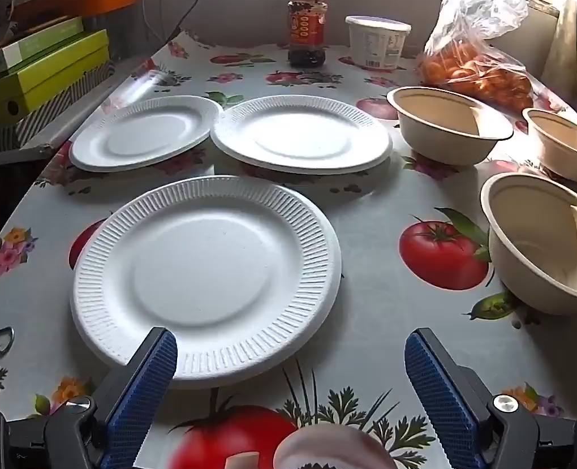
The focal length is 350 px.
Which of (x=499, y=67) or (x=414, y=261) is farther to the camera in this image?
(x=499, y=67)

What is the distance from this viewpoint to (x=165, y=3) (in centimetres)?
65.2

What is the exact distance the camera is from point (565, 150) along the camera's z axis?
0.271 m

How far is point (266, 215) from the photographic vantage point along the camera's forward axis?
0.254 metres

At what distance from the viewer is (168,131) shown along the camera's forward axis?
1.176ft

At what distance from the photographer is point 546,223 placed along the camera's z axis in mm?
228

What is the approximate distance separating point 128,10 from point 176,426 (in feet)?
2.816

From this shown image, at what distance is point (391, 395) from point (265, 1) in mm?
800

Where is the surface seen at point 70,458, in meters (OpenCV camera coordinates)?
(-0.044, 0.045, 0.049)

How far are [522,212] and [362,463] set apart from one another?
0.722 ft

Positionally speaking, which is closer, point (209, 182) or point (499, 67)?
point (209, 182)

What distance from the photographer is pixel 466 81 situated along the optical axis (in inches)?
18.55

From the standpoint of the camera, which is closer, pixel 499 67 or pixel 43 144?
pixel 43 144

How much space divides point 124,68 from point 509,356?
2.618 ft

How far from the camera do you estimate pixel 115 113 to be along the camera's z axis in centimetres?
38.6

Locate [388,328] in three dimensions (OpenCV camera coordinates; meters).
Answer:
(0.057, 0.053, 0.187)

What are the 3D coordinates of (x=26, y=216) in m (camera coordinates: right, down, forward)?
(-0.245, -0.018, 0.259)

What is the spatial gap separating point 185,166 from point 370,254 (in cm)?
18.9

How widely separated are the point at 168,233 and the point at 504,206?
0.832 feet

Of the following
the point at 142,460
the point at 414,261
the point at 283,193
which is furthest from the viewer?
the point at 283,193

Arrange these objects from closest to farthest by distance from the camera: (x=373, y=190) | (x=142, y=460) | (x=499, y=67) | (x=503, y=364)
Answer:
(x=142, y=460) < (x=503, y=364) < (x=373, y=190) < (x=499, y=67)

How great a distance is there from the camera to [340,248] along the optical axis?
23.5 cm

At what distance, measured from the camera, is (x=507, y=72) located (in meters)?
0.441
